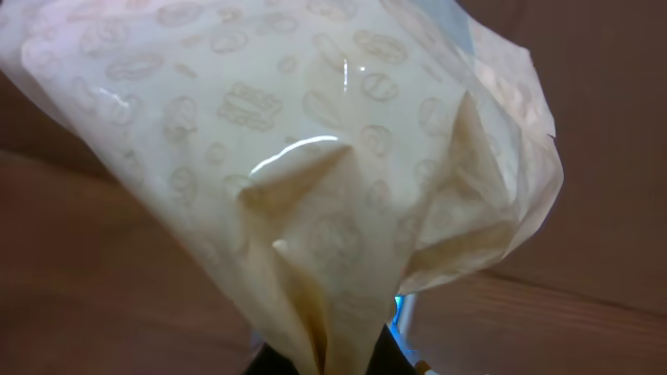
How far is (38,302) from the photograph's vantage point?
1.258ft

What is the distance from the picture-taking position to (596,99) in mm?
346

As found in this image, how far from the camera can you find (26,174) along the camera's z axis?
1.652ft

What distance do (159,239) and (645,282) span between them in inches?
24.04

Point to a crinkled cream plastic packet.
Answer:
[312, 178]

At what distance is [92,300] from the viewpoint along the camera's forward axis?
1.277 feet

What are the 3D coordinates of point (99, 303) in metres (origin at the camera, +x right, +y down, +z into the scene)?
(-0.267, 0.136, 0.387)

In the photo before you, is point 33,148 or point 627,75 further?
point 33,148

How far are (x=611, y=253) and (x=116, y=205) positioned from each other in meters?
0.644

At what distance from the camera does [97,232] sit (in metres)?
0.447

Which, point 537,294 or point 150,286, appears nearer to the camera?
point 150,286

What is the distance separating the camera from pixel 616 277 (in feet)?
1.344

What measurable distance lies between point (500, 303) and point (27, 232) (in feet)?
2.023

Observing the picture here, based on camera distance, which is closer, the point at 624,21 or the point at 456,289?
the point at 624,21

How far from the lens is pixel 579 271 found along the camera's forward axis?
0.416 meters

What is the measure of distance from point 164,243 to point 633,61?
566 mm

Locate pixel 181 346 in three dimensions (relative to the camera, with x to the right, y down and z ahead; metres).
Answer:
(-0.035, 0.038, 0.080)

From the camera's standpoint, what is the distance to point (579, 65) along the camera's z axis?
34.1 cm
